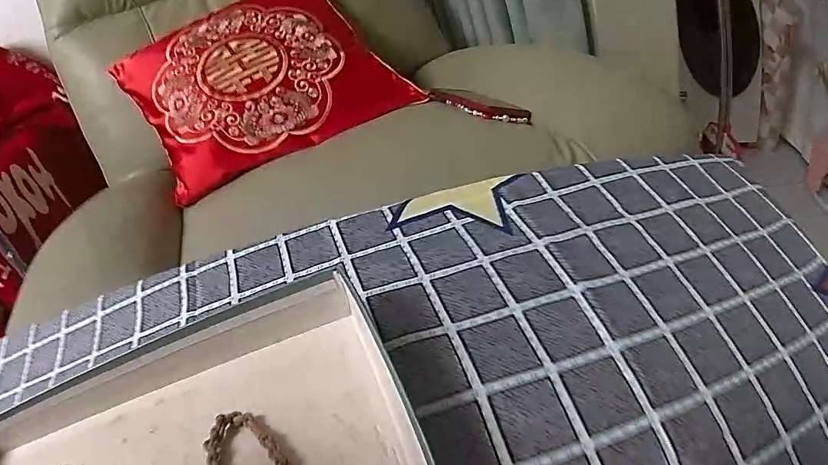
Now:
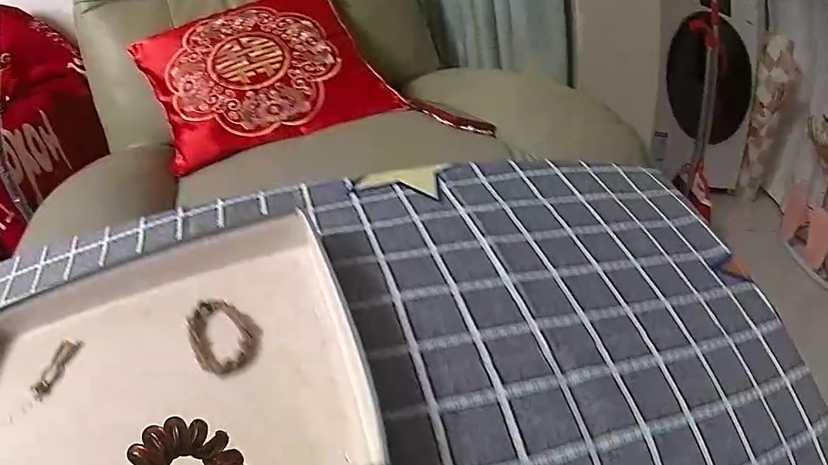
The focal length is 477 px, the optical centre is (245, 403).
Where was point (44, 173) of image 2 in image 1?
[40, 216]
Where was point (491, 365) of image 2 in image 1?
out of view
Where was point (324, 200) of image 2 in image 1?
[362, 242]
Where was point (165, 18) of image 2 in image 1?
[144, 33]
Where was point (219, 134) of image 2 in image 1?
[221, 154]
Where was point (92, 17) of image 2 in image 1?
[66, 42]
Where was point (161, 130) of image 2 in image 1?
[157, 155]
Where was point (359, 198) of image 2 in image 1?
[405, 235]
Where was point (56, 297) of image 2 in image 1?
[46, 408]
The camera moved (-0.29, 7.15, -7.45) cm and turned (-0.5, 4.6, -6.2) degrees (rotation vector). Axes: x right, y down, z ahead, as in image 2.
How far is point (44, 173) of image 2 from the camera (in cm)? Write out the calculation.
Match in image 1: (40, 216)
Lens distortion: too large to triangulate
Depth ≈ 95.7 cm
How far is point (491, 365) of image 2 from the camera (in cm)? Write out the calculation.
Match in image 1: out of view, so can't triangulate
Depth ≈ 23.9 cm
